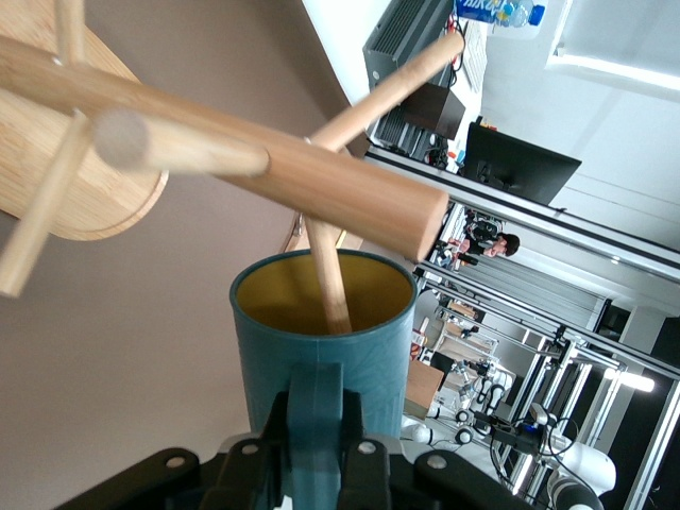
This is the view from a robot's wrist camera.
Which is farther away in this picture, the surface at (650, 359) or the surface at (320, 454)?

surface at (650, 359)

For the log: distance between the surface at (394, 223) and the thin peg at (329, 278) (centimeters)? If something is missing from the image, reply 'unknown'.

4.5

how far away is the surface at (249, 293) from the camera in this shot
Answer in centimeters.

17.8

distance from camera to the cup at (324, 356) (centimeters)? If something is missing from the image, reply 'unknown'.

14.3

